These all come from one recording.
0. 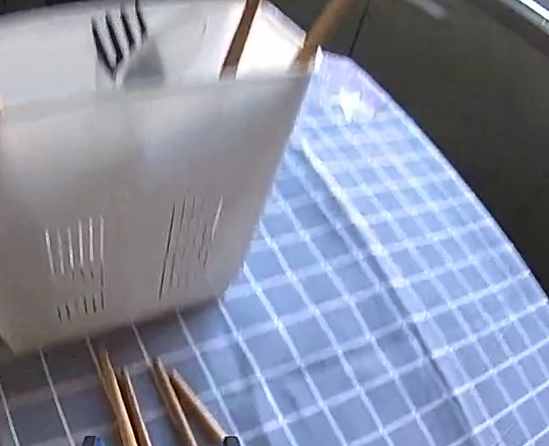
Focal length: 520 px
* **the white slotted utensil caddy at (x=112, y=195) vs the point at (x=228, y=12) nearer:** the white slotted utensil caddy at (x=112, y=195)
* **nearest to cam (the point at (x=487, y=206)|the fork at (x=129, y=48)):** the fork at (x=129, y=48)
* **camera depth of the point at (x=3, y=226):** 17.0 cm
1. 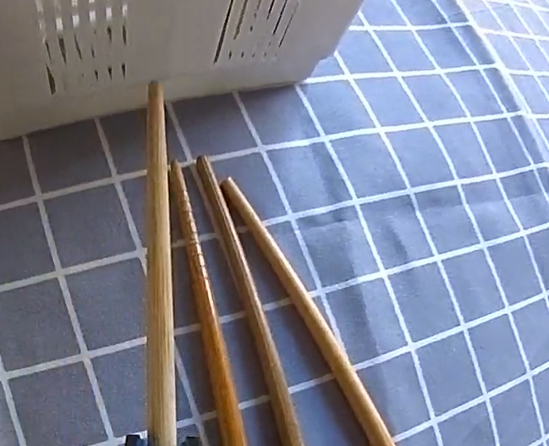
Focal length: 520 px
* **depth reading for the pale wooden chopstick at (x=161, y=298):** 13.0 cm
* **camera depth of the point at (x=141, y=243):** 16.4 cm
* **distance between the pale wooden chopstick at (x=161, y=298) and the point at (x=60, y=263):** 4.5 cm
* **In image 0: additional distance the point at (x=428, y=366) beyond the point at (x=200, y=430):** 6.6 cm
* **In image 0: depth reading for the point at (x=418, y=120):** 91.4 cm
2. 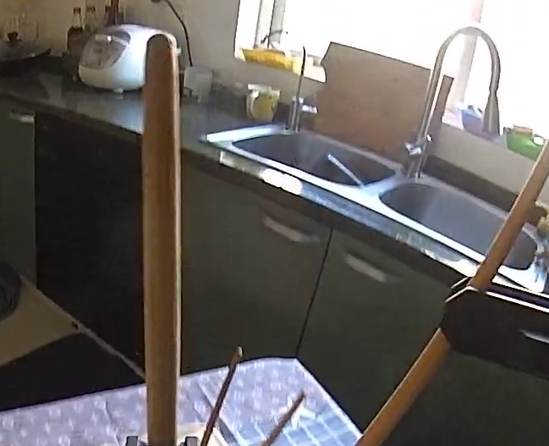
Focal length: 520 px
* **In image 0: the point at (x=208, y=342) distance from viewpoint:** 28.2 cm
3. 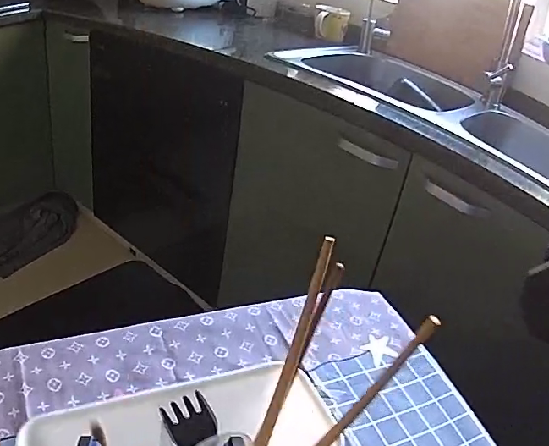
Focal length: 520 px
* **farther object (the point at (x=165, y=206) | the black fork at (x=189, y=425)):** the point at (x=165, y=206)
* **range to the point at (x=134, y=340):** 46.7 cm
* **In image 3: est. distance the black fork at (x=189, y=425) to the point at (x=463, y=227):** 72.5 cm
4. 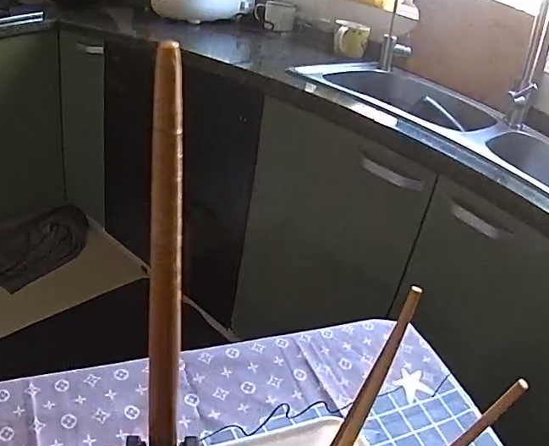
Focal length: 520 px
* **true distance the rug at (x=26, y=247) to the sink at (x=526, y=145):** 159.6 cm
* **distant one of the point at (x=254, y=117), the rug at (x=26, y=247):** the rug at (x=26, y=247)
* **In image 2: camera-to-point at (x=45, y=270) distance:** 167.9 cm
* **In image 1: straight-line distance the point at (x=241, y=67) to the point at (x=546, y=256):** 15.3 cm
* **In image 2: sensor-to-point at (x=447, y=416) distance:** 92.1 cm
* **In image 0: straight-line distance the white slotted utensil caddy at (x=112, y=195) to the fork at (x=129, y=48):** 6.9 cm
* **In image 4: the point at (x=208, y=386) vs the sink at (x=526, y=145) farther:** the sink at (x=526, y=145)
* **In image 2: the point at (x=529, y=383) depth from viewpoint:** 81.2 cm
